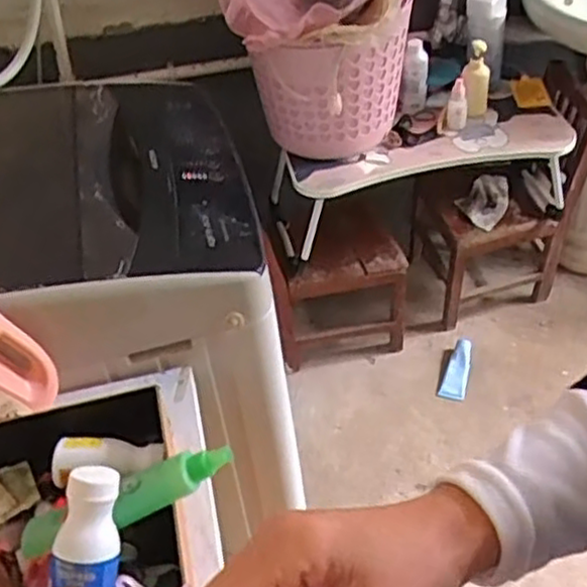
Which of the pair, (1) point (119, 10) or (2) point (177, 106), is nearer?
(2) point (177, 106)

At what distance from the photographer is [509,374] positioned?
1.766 meters

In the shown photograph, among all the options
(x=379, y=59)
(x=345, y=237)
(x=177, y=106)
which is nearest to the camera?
(x=177, y=106)

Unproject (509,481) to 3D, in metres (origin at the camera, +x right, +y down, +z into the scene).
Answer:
(0.097, 0.084, 0.333)

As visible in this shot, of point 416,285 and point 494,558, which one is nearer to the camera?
point 494,558

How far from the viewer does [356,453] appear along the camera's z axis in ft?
5.373

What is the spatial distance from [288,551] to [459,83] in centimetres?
135.8

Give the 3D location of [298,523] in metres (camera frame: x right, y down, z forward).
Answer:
(0.002, 0.093, 0.303)

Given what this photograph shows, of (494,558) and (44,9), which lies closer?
(494,558)

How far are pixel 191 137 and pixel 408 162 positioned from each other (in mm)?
580

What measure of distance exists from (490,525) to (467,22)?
1505mm

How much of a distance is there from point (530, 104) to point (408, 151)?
1.038 ft

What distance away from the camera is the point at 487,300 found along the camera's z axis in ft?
6.055

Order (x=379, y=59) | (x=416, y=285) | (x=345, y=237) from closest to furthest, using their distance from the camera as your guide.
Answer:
(x=379, y=59)
(x=345, y=237)
(x=416, y=285)

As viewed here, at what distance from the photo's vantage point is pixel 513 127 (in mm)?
1515

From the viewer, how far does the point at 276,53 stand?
128.2cm

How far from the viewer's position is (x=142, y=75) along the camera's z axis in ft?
5.115

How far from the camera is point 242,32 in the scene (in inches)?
51.58

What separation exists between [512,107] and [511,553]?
1.381 m

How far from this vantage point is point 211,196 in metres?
0.935

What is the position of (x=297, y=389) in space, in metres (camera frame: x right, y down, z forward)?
(0.009, 0.229, 1.766)

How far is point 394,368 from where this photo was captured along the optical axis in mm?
1791

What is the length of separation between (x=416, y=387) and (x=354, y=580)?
1.486m
